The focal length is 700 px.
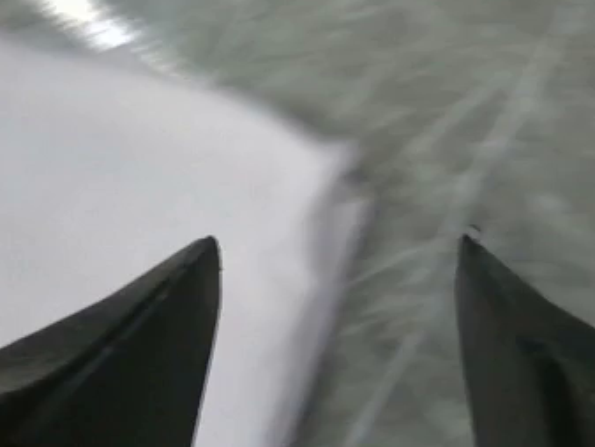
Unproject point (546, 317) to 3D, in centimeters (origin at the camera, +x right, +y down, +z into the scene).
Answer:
(3.6, 1.3, 9.8)

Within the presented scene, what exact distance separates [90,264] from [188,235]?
0.107ft

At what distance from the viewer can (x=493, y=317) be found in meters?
0.10

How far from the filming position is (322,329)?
0.787ft

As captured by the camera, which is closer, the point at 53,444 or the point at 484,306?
the point at 53,444

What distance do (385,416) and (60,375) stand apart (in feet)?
0.58

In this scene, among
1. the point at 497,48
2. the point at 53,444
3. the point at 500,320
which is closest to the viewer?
the point at 53,444

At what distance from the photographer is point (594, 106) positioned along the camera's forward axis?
0.772 ft

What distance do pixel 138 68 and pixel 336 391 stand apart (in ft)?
0.42

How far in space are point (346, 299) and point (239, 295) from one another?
3.6 cm

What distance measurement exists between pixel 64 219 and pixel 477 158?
0.14 m

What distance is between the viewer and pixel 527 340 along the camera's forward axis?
0.295 feet

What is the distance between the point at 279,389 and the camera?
9.45 inches

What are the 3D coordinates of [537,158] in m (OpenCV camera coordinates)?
(0.084, -0.023, 0.236)

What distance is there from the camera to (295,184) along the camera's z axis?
0.24m

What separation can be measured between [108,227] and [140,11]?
0.241 feet

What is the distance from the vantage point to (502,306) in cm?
10.3

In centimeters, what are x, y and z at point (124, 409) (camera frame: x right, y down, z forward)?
(-2.2, 2.4, 9.5)

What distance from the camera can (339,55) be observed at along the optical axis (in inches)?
9.30

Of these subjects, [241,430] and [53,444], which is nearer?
[53,444]

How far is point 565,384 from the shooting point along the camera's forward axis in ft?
0.24

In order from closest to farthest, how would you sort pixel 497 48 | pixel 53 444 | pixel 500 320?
pixel 53 444 → pixel 500 320 → pixel 497 48

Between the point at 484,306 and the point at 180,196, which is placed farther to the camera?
the point at 180,196
